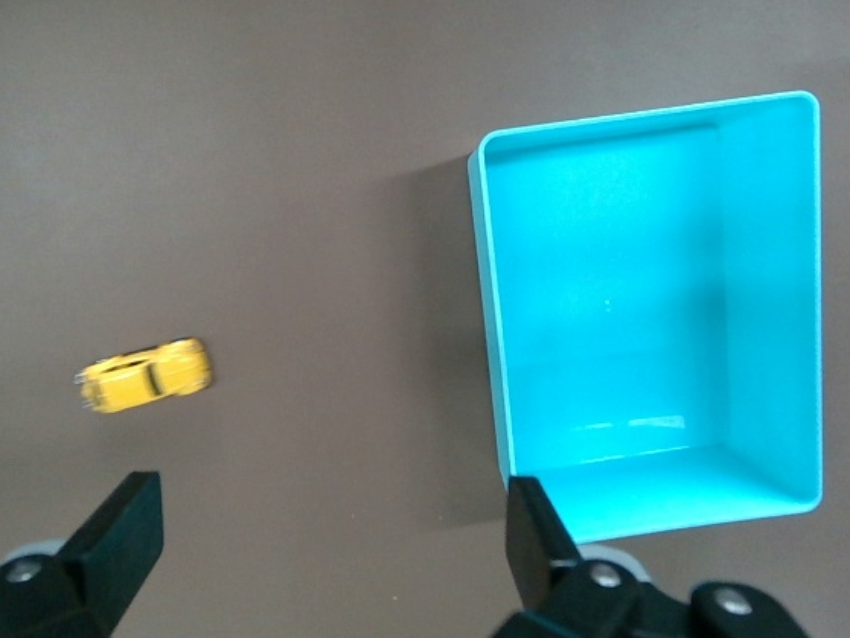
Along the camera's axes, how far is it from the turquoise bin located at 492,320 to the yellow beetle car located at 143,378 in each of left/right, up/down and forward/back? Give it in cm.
28.8 to the left, then 5.4 down, then 5.2 forward
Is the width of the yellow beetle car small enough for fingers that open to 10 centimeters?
Yes.
